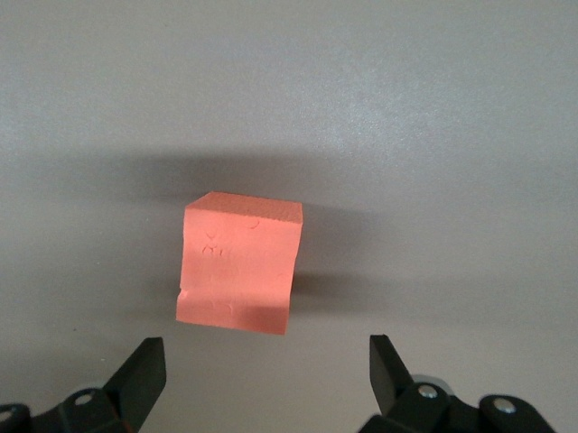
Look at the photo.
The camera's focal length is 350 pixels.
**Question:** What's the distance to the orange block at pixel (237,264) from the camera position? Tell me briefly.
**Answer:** The estimated depth of the orange block at pixel (237,264) from the camera is 7.2 in.

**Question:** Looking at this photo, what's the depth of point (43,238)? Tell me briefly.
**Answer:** The z-distance from the camera to point (43,238) is 9.2 in.

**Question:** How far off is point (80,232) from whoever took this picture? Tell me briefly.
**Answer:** The estimated depth of point (80,232) from the camera is 9.2 in.

